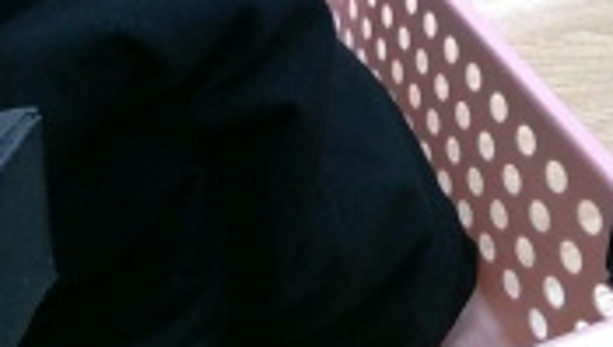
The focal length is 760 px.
(1) Quick one: point x=222, y=15 or the pink perforated basket at x=436, y=75, which is farther out from the camera?
Solution: the pink perforated basket at x=436, y=75
(2) Find the distance between the crumpled black cloth at x=138, y=85 and the camera. Report lengths in centimetres.
Solution: about 13.5 centimeters
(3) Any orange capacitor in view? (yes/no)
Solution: no
